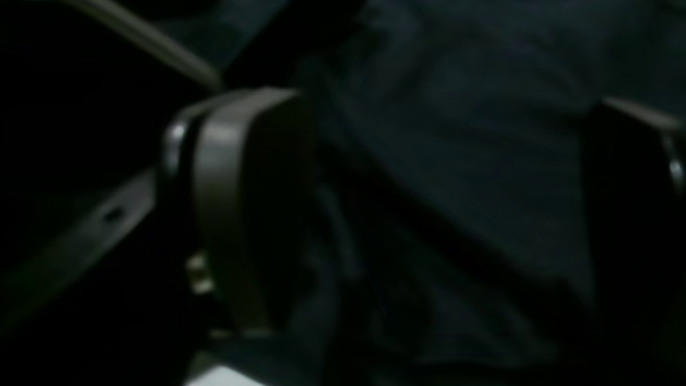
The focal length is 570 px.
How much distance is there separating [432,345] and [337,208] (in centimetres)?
5.5

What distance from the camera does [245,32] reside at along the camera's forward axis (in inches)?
8.39

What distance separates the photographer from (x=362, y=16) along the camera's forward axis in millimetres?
218

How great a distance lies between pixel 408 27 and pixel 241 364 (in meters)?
0.13

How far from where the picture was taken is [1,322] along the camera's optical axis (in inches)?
2.49

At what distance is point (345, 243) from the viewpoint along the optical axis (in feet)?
0.62

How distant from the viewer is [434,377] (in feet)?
0.56

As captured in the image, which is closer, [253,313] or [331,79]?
[253,313]

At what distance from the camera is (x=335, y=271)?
0.618ft

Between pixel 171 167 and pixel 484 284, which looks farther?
pixel 484 284

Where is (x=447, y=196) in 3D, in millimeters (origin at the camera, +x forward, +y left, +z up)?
(187, -35, -1)

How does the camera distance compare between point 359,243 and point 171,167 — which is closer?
point 171,167

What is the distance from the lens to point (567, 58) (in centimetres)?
19.7

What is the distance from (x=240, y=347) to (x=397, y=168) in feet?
0.26

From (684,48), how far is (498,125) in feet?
0.26

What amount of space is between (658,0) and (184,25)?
0.18 meters

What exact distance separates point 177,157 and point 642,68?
0.582 ft

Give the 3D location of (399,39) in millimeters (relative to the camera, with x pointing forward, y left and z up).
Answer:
(210, -22, 57)

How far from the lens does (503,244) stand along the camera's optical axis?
17.8 centimetres

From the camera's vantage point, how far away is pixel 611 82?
0.19 m

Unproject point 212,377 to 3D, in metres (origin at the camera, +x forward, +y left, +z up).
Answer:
(0.212, 0.044, -0.064)
